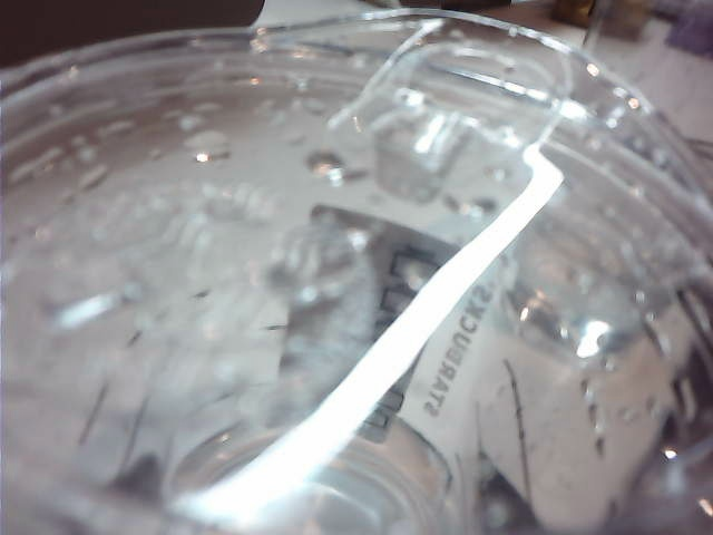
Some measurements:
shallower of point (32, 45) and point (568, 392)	point (568, 392)
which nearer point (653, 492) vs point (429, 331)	point (653, 492)
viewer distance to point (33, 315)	8.1 inches
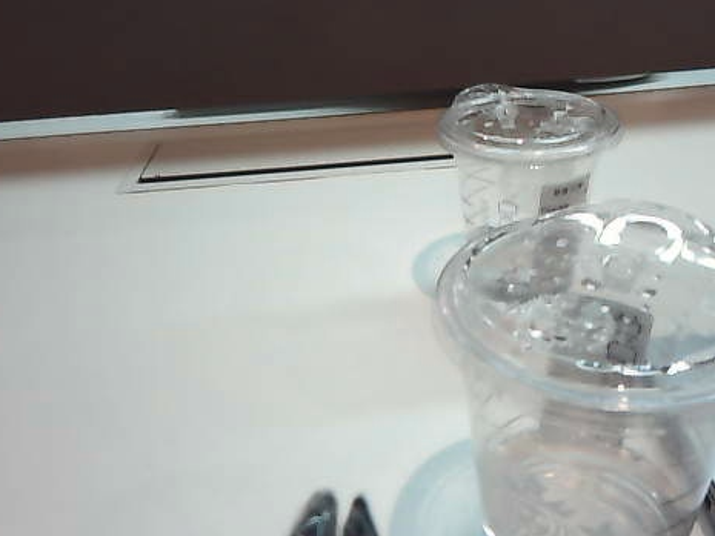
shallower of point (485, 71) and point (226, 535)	point (226, 535)
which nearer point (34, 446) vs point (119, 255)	point (34, 446)
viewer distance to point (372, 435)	13.1 inches
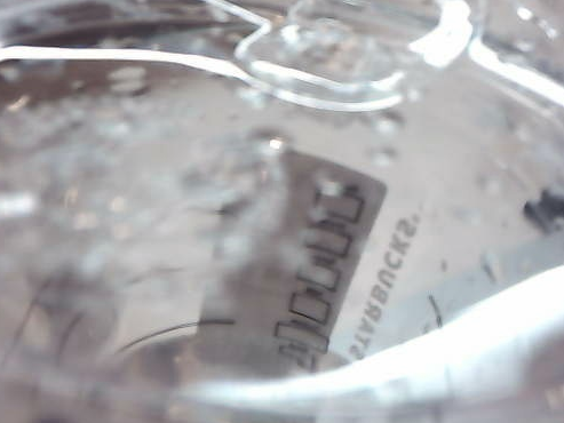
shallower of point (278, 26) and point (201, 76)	point (201, 76)
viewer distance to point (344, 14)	17.8 inches
